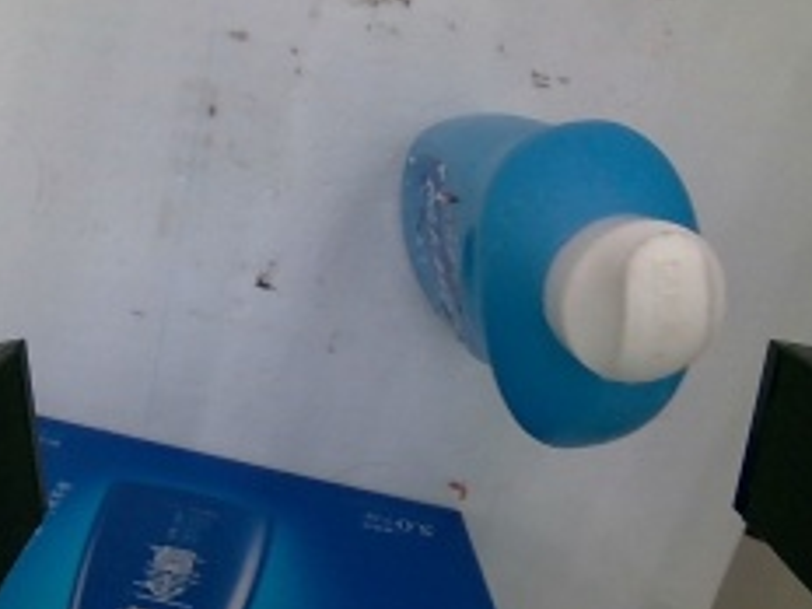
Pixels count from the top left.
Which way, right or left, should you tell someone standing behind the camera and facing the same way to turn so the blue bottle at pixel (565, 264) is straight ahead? right
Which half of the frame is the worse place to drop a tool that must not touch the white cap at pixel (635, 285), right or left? right
